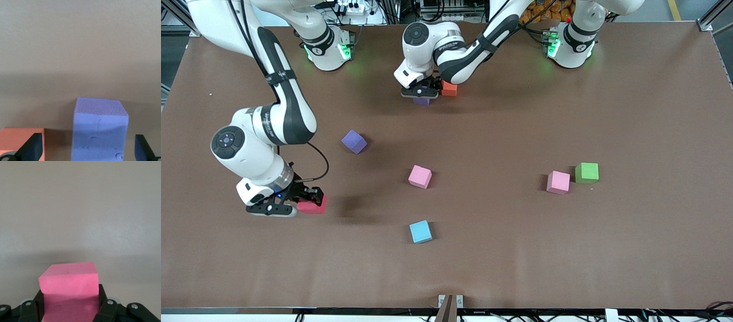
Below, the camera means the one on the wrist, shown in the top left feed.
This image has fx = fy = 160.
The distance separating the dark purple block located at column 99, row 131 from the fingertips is 1.6 centimeters.
